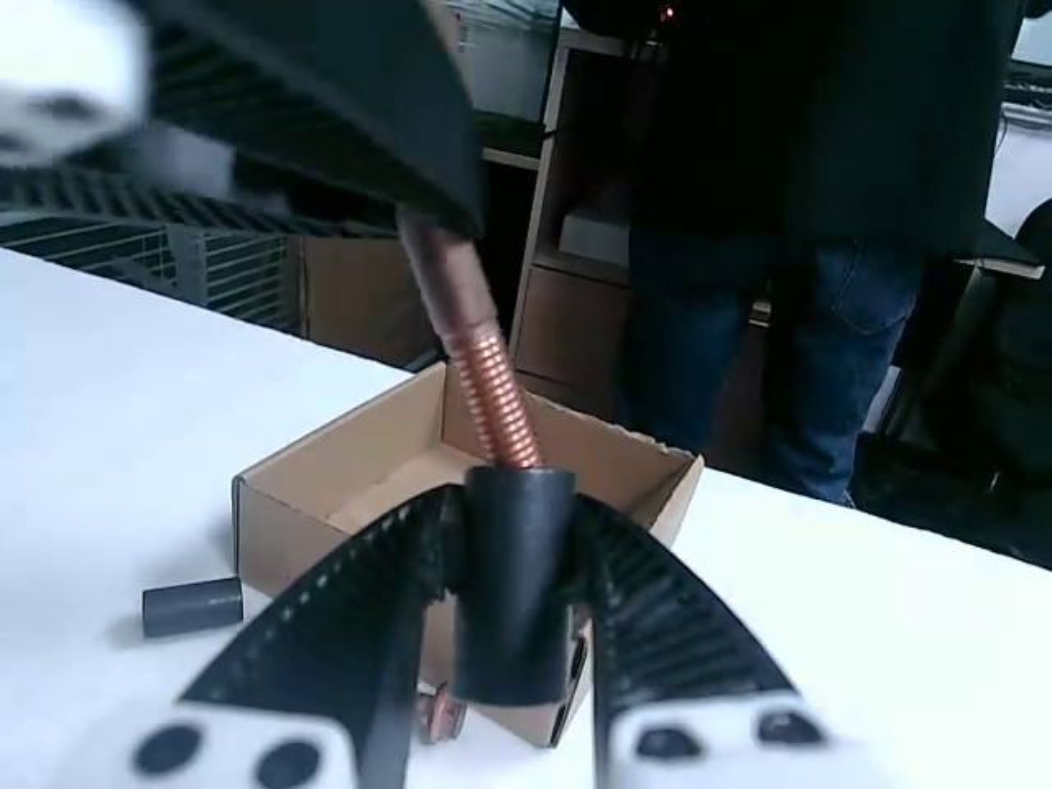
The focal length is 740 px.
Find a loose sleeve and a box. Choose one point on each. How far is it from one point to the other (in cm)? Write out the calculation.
Loose sleeve: at (194, 604), depth ≈ 27.8 cm
Box: at (314, 493), depth ≈ 33.3 cm
Difference in the image plane ≈ 4.4 cm
Depth difference = 33.3 - 27.8 = 5.5 cm
Total distance = sqrt(difference in the image plane^2 + depth difference^2) = sqrt(4.4^2 + 5.5^2) = 7.0 cm
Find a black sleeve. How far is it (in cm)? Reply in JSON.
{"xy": [513, 577], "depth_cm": 12.4}
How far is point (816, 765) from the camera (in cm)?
7.3
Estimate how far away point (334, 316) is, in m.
1.16
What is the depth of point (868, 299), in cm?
80.6
